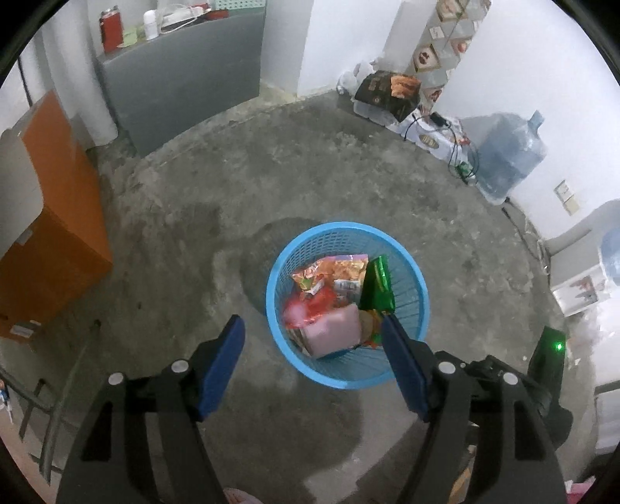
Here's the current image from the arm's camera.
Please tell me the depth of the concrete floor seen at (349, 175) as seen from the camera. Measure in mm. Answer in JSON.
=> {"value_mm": 707}
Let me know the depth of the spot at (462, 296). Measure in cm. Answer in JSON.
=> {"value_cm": 61.4}
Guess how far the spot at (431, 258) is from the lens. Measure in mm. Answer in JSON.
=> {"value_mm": 643}
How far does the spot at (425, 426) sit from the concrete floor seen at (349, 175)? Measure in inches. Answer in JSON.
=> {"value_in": 30.1}
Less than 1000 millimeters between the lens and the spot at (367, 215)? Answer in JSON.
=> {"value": true}
